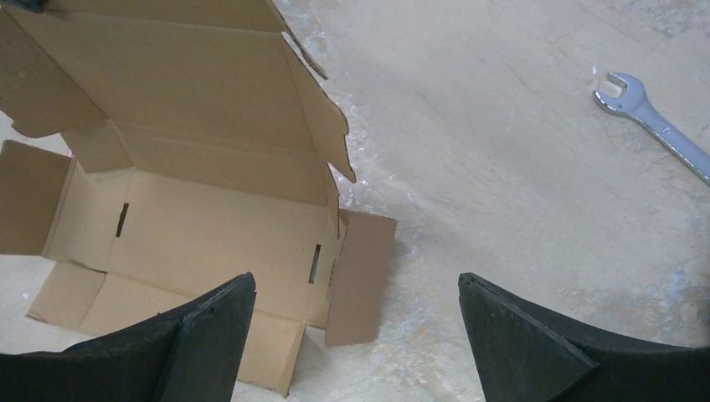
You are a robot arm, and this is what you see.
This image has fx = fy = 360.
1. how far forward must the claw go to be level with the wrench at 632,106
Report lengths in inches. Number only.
6.7
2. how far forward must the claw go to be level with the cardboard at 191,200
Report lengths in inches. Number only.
6.1
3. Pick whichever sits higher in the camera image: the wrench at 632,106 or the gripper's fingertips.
the wrench at 632,106
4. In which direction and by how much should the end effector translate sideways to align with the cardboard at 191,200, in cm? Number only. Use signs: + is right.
-14.4
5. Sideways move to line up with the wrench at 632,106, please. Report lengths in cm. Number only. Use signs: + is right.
+21.4
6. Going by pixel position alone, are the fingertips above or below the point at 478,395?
above
